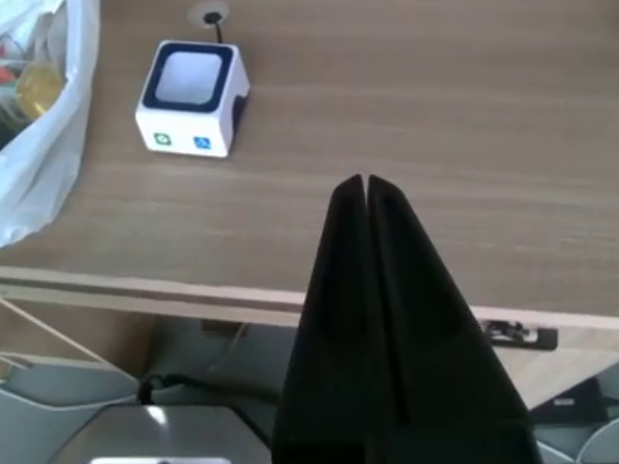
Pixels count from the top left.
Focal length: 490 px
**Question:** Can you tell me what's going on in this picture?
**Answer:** A black two-fingered gripper points over a wood-look counter holding a small white-and-blue box-shaped device and a white plastic bag of items, with cables and a grey device visible below the counter's edge.

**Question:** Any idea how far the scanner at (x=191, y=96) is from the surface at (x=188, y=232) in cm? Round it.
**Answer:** Roughly 14 centimeters in a straight line.

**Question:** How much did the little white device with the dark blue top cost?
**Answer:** I can't tell its price from the photo.

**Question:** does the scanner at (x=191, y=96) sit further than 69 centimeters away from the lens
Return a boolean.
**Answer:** false

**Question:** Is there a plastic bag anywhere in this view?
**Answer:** Yes, at the left edge.

